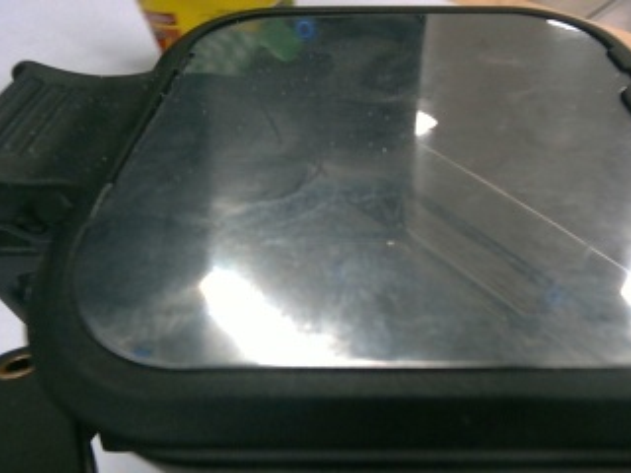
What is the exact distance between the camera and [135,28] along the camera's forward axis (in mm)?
354

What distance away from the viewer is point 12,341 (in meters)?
0.177

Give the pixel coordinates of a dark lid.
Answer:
(422, 198)

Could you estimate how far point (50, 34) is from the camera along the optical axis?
1.193 ft

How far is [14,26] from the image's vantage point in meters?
0.379

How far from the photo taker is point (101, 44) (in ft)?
1.121
